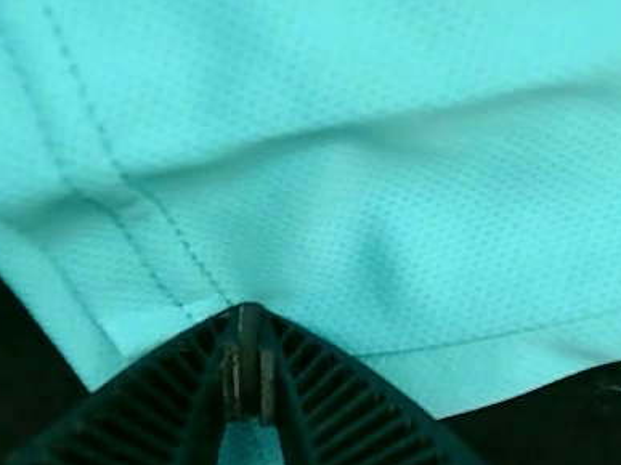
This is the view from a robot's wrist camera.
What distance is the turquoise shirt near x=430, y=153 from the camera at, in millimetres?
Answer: 119 mm
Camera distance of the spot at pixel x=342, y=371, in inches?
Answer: 4 in
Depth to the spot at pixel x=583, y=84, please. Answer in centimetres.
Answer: 11 cm
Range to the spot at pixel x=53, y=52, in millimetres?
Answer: 110 mm
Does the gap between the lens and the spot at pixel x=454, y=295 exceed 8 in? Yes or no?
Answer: No
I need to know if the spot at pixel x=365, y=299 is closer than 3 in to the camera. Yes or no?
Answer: No
